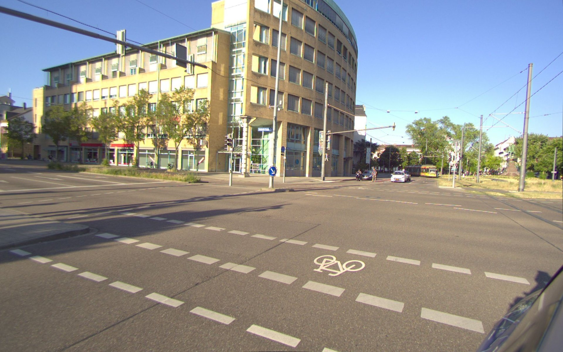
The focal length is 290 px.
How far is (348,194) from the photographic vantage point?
15.7 metres

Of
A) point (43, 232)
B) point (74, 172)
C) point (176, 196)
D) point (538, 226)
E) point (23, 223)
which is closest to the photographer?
point (43, 232)

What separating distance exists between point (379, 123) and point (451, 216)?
81.8 feet

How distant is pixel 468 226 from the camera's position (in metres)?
7.81

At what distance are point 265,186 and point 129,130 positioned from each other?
3077 cm

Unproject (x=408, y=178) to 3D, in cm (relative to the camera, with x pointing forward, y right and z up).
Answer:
(4009, 1798, -74)

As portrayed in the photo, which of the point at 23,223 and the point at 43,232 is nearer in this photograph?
the point at 43,232

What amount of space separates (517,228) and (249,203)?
8251 millimetres

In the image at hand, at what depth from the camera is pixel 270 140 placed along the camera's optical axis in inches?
1613

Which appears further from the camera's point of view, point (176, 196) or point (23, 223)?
point (176, 196)

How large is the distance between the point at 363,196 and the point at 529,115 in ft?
71.4

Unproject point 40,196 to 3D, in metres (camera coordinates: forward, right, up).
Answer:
(11.86, -9.67, -0.93)

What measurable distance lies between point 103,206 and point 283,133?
28.3 metres

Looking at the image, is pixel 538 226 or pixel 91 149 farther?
pixel 91 149

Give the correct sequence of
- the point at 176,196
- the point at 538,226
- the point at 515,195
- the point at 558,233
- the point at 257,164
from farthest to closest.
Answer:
the point at 257,164
the point at 515,195
the point at 176,196
the point at 538,226
the point at 558,233

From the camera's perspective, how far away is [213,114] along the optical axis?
41.9m

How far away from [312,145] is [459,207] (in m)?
29.3

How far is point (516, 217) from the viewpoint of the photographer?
9706 millimetres

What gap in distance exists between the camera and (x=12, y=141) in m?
74.1

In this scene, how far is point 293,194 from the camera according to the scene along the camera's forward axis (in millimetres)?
15090

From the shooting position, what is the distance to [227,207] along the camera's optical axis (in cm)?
1011

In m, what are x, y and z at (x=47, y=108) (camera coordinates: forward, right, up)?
(65.22, -51.52, 13.93)

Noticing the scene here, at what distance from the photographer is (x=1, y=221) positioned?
278 inches
